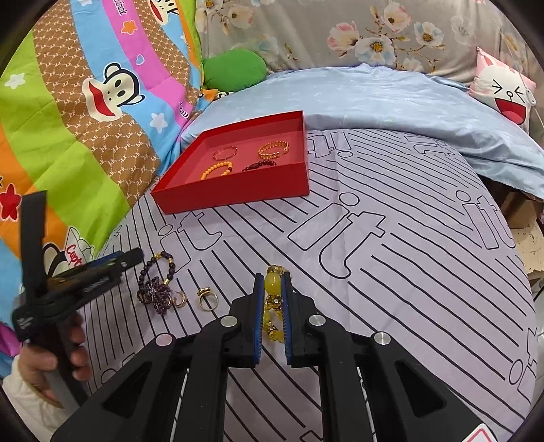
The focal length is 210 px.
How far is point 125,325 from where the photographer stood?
0.191m

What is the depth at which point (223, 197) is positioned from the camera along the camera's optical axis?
284 millimetres

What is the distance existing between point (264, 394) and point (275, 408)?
0.015 meters

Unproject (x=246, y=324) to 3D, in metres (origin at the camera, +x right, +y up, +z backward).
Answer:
(-0.011, -0.040, -0.081)

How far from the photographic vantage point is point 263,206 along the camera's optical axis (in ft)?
0.903

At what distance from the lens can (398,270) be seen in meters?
0.169

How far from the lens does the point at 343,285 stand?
6.93 inches

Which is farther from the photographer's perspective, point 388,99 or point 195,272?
point 388,99

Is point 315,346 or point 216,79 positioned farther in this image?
point 216,79

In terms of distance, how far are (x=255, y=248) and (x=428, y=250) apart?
0.188 metres

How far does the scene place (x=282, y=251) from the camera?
0.218 m

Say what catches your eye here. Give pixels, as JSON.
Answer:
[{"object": "yellow bead bracelet", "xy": [272, 282]}]

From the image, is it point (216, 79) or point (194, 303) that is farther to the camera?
point (216, 79)

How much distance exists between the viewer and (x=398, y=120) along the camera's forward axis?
342mm

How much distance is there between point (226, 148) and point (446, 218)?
0.439 meters

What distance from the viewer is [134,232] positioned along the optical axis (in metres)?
0.312

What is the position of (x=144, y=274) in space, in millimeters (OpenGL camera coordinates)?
(-171, -61, -239)

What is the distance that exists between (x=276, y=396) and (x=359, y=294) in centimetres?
10.9
